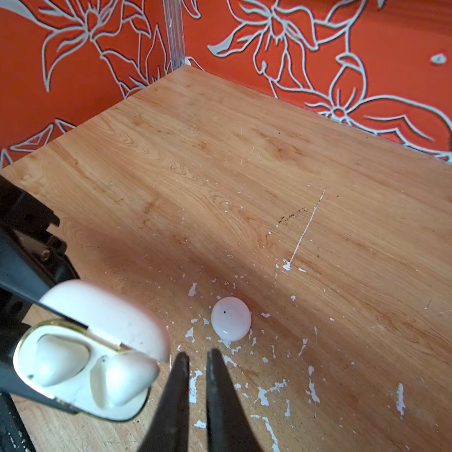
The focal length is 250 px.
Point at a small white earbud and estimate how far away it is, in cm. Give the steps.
Pixel: (62, 355)
Endpoints: (35, 356), (80, 370)
Size in pixels = sqrt((80 - 35)^2 + (370 - 356)^2) = 47 px
Real size ≈ 1.7 cm
Distance = focal length * real size / size in pixels = 250 * 1.7 / 47 = 9.0 cm
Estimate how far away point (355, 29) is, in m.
0.479
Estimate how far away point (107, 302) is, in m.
0.093
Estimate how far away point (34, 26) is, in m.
0.515
